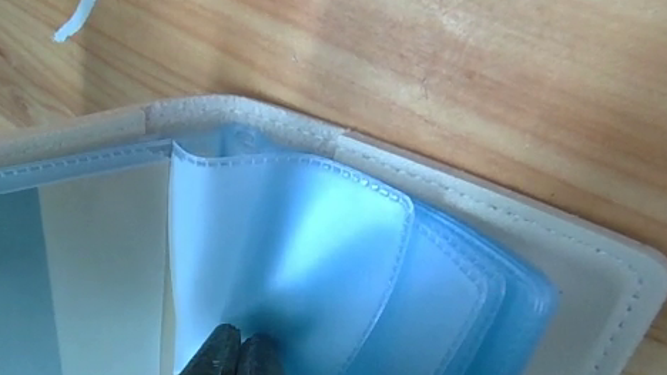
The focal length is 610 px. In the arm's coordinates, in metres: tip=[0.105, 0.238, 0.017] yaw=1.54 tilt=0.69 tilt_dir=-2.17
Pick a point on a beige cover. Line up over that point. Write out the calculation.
Beige cover: pixel (610, 273)
Spot straight below the gripper: (256, 327)
Gap right in the image ≈ 0.072 m
Gap up in the image ≈ 0.042 m
Image right, in the arm's axes = (cos(yaw), sin(yaw)) = (cos(1.54), sin(1.54)) = (0.031, 1.000)
Image up, in the arm's axes = (-sin(yaw), cos(yaw)) = (-1.000, 0.031)
Move = gap right × image right + gap up × image up = 0.072 × (0.031, 1.000) + 0.042 × (-1.000, 0.031) = (-0.040, 0.073) m
Goal = tip + move = (0.105, 0.238) + (-0.040, 0.073) = (0.065, 0.311) m
Distance to move = √((-0.040)² + 0.073²) = 0.083 m
Lined up to begin with (within 0.02 m)? 0.083 ≥ 0.02, so no
